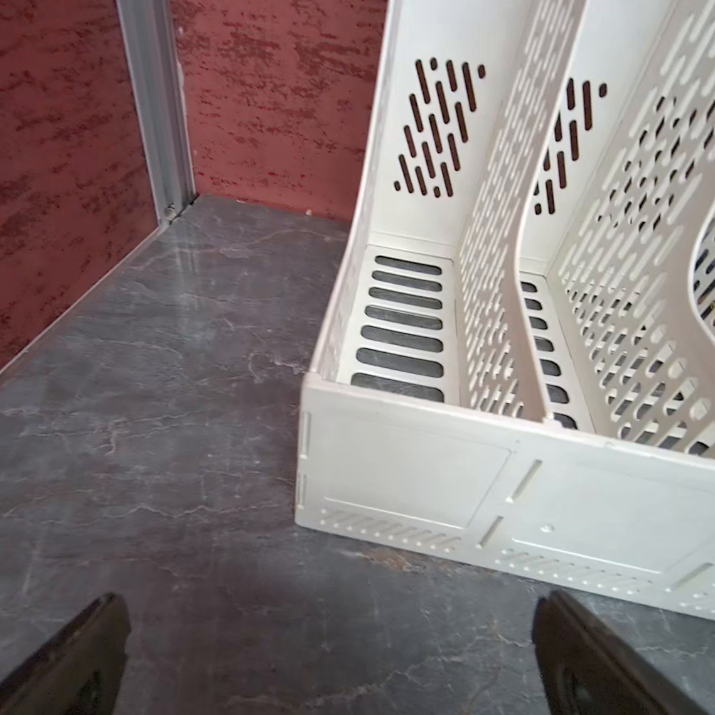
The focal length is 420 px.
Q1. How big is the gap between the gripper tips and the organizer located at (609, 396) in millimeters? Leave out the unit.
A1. 222

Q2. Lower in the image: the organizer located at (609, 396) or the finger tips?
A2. the finger tips

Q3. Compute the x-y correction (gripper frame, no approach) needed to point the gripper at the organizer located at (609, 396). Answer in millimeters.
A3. 161 right / 33 down

